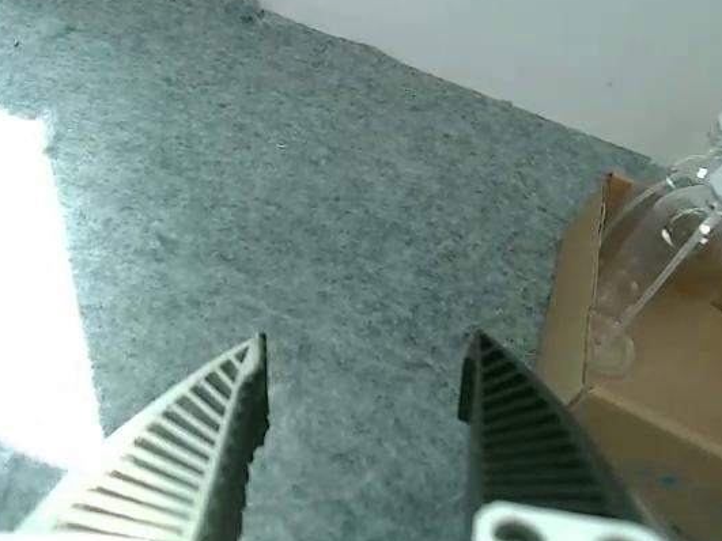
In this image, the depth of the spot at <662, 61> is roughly 476 millimetres.
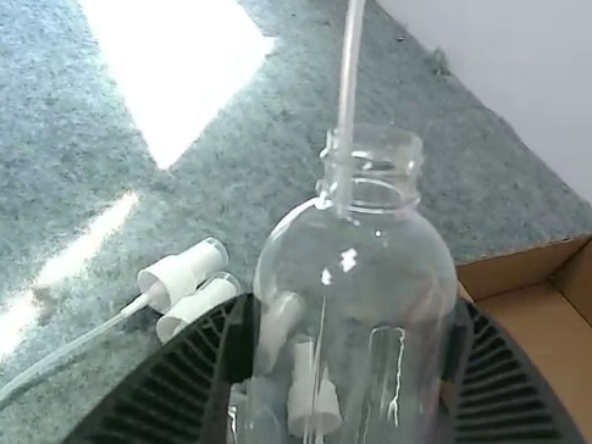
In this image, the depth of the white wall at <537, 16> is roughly 488 millimetres.
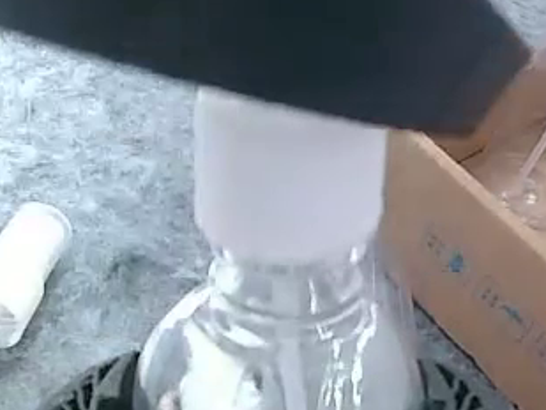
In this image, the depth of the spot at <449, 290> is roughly 252 millimetres.
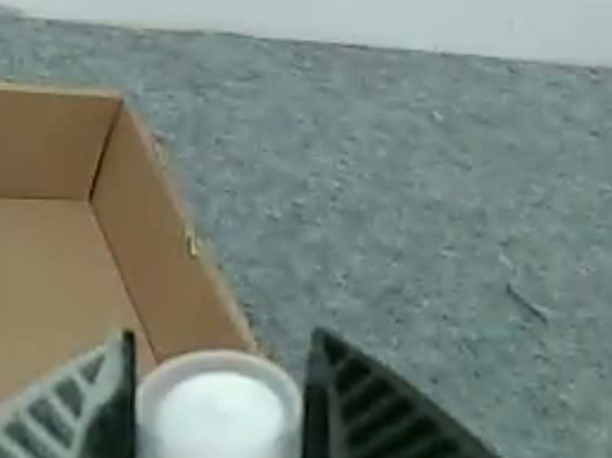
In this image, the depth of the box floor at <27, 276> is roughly 383 millimetres.
